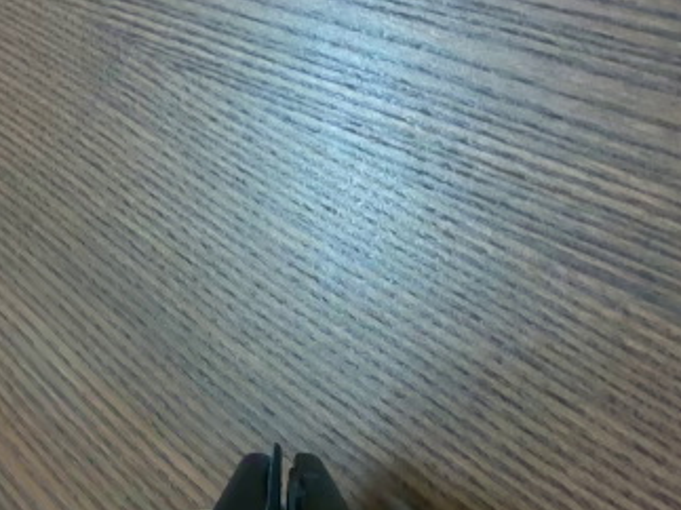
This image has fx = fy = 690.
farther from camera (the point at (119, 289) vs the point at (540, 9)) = point at (119, 289)
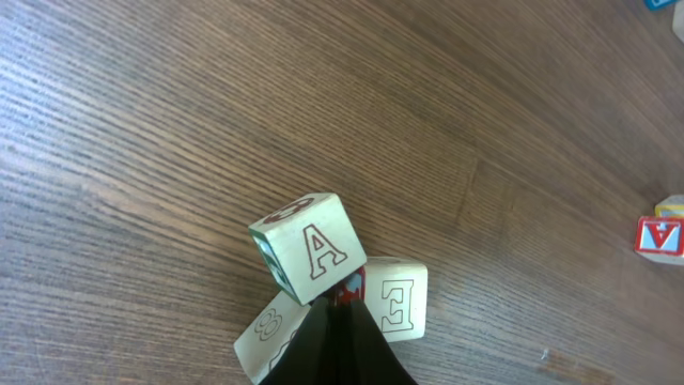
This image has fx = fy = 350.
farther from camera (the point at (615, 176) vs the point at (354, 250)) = point at (615, 176)
